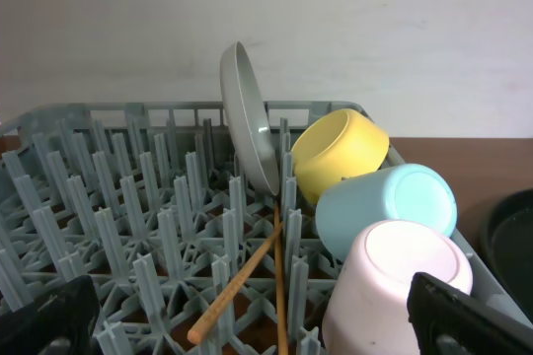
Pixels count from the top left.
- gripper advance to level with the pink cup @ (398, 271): 5.0 cm.
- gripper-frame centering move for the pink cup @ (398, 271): Right by 7.1 cm, then down by 3.8 cm.
